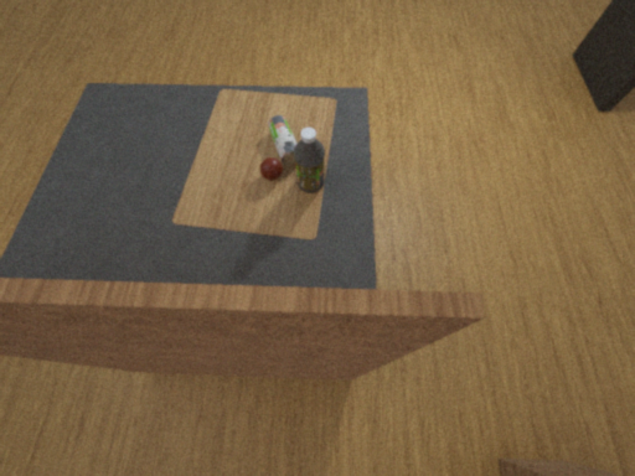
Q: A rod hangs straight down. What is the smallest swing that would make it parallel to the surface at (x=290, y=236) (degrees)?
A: 89 degrees
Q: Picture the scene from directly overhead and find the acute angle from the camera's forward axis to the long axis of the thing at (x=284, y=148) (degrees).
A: 19 degrees
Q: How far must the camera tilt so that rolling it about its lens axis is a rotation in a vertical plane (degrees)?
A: 64 degrees
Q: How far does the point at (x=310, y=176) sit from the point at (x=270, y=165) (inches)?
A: 4 in
